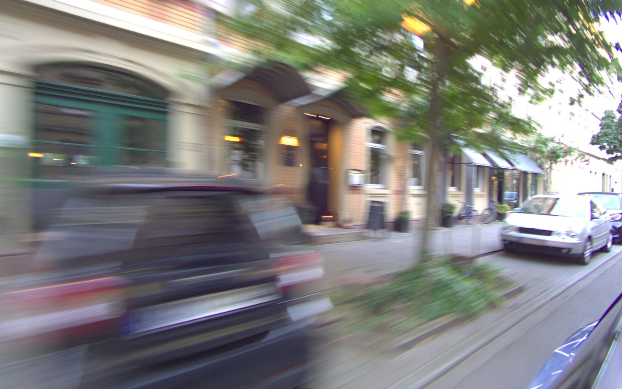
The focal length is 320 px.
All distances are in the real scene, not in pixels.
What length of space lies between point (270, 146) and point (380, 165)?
4430mm

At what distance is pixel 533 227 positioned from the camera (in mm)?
7073

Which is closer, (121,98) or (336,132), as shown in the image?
(121,98)

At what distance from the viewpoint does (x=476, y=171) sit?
13.5 m

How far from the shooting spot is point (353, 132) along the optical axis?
893 cm

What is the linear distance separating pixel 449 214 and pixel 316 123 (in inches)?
240

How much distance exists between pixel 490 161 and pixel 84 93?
15.1 m

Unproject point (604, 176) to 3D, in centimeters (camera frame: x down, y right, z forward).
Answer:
(-125, 2740, 2966)

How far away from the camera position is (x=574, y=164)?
78.6 ft

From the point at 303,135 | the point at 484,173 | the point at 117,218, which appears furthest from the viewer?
the point at 484,173

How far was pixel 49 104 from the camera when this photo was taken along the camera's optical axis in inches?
196

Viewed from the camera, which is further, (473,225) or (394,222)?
(473,225)

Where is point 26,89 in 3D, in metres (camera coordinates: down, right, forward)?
(-1.44, -4.12, 4.73)

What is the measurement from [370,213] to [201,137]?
466 centimetres

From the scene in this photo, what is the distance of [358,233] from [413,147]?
442cm

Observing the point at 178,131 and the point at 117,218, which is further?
the point at 178,131

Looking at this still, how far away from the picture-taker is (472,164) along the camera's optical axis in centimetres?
1318

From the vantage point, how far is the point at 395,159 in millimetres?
10120

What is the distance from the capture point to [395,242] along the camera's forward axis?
7.85 meters

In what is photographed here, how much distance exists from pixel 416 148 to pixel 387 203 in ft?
6.38

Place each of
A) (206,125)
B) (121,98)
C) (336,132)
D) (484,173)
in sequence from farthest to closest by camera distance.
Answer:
(484,173)
(336,132)
(206,125)
(121,98)

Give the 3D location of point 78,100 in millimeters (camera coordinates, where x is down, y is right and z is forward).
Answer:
(-1384, -3668, 5161)

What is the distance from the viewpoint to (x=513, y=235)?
7.37 m
